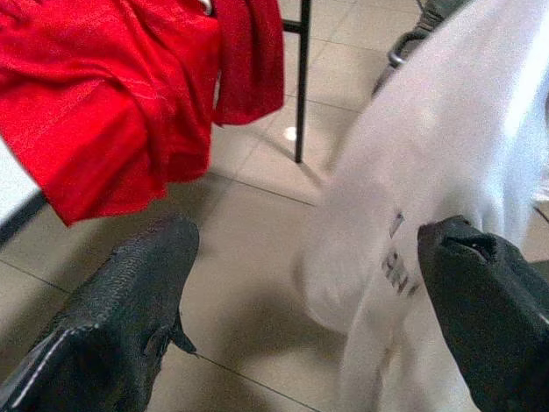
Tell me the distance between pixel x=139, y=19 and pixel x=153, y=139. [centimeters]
approximately 12.9 centimeters
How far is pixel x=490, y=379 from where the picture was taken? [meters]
approximately 0.070 meters
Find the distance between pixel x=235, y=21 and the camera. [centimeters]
approximately 43.6 centimeters
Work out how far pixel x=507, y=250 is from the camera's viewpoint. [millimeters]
approximately 74 millimeters
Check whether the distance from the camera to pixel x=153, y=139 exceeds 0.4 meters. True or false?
false
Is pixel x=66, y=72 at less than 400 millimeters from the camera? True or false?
true
